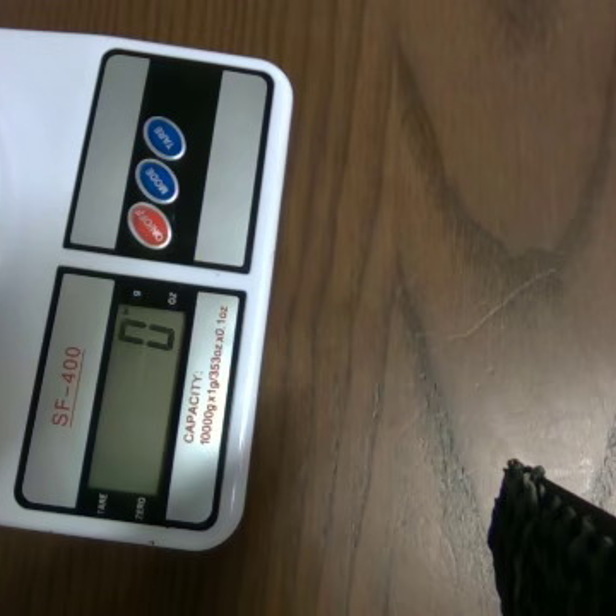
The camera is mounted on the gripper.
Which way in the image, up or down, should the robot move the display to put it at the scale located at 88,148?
up
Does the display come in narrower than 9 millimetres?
no
